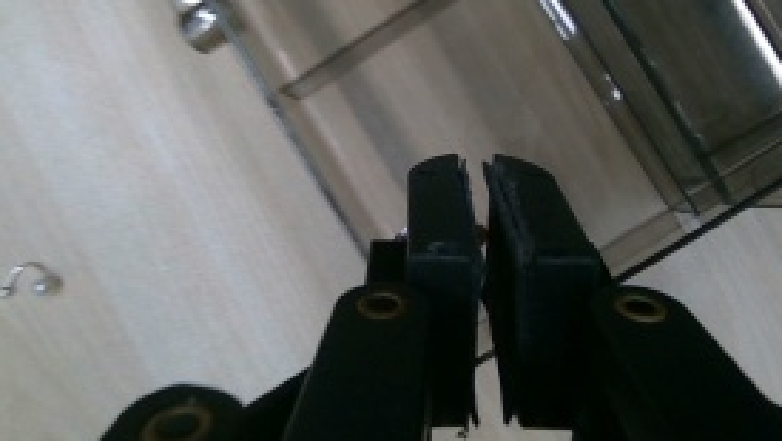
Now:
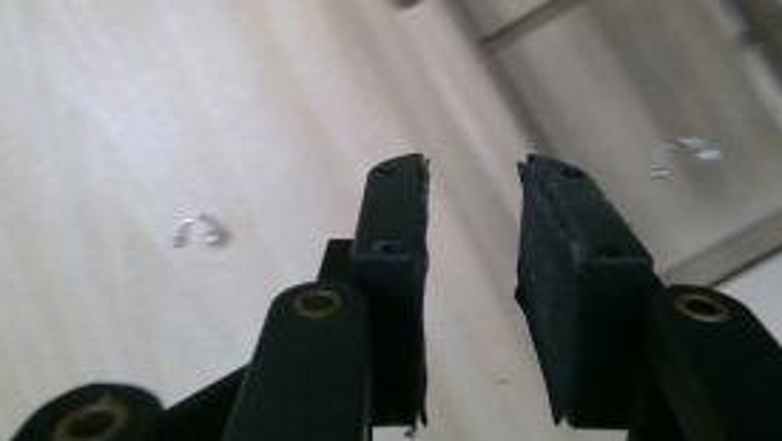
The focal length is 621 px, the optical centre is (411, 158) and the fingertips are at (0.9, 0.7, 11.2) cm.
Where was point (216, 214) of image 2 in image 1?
[45, 260]
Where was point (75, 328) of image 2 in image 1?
out of view
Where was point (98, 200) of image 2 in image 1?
out of view
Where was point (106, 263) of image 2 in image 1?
out of view
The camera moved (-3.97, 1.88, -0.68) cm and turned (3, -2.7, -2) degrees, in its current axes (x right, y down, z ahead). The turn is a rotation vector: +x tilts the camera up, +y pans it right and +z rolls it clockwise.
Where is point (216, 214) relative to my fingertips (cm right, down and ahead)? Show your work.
Same point in image 1: (45, 260)
Lens distortion: small
Corrected for the turn = (45, 260) rotated by (-3, 2.7, 2) degrees = (76, 278)
Disparity in x = 76 - 216 = -140 px
Pixels from centre = 76 - 411 = -335 px
Depth = (focal length * move right - pixels from centre * move ahead) / disparity = (621 * (-3.97) - (-335) * (-0.68)) / (-140) = (-2465.37 - 227.8) / (-140) = -2693.17 / (-140) = 19.2 cm
Right of the camera = (x - centre x) * depth / focal length = (216 - 411) * 19.2 / 621 = -6.0 cm
Down from the camera = (y - centre y) * depth / focal length = (214 - 158) * 19.2 / 621 = 1.7 cm
Offset = (right, down, depth) - fingertips = (-6.0, 1.7, 19.2) - (0.9, 0.7, 11.2) = (-6.9, 1.0, 8.0) cm
Would the fingertips close on that exact spot? no
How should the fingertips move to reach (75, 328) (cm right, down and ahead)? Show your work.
Same point in image 1: out of view, so can't triangulate
Depth: about 18.8 cm
Right of the camera = (x - centre x) * depth / focal length = (75 - 411) * 18.8 / 621 = -10.2 cm
Down from the camera = (y - centre y) * depth / focal length = (328 - 158) * 18.8 / 621 = 5.1 cm
Offset = (right, down, depth) - fingertips = (-10.2, 5.1, 18.8) - (0.9, 0.7, 11.2) = (-11.1, 4.4, 7.6) cm
Would the fingertips close on that exact spot? no
